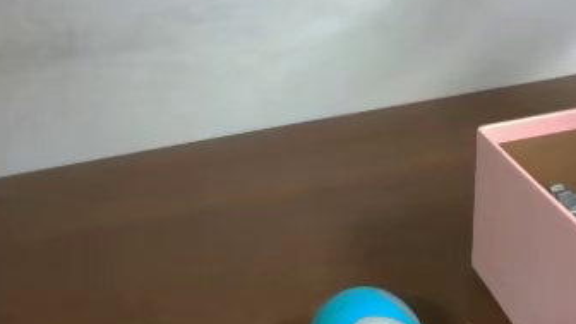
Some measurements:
Which object lies further away from the lens, point [150, 282] or point [559, 225]?
Answer:
Point [150, 282]
How far back from the lens is point [251, 117]?
Answer:
Roughly 61.5 cm
what is distance of point [203, 156] to the camera
Answer:
Roughly 58.4 cm
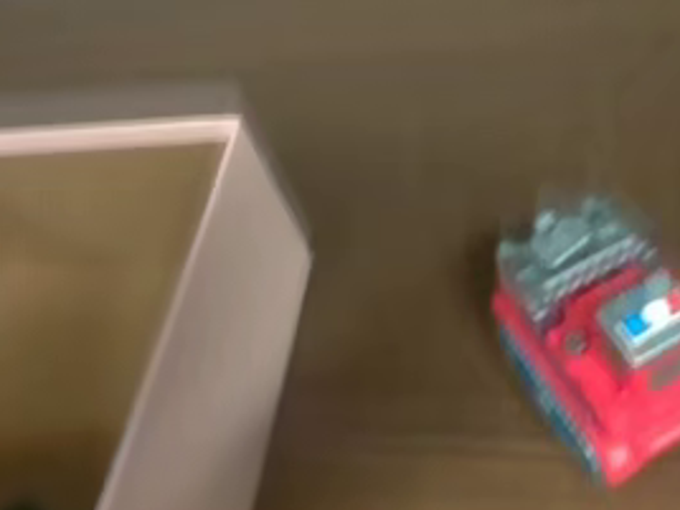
Which object lies further away from the lens, point [655, 480] or point [247, 97]?
Answer:
Point [247, 97]
How far back from the lens is point [338, 447]?
Answer:
Roughly 36.3 cm
what is distance of point [224, 425] to the camera
Answer:
Roughly 33.2 cm
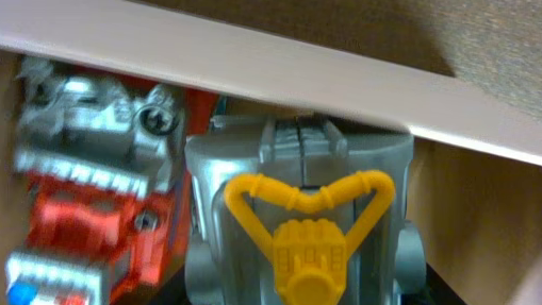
Which object lies further away from the lens, point [33, 301] or point [180, 65]?
Answer:
Point [33, 301]
How far back from the lens is point [189, 63]?
Answer:
Roughly 8.3 cm
what is distance of point [351, 33] to the camera
Answer:
Roughly 15.9 cm
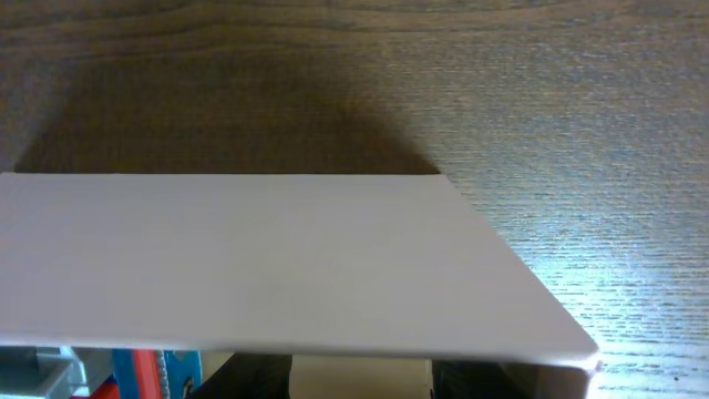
Which object lies further away from the lens, point [690, 303] or point [361, 183]?
Answer:
Point [690, 303]
How far back from the lens is point [153, 160]?
Answer:
Roughly 14.9 cm
what is distance of point [536, 232] to the camera
Answer:
Roughly 15.0 cm
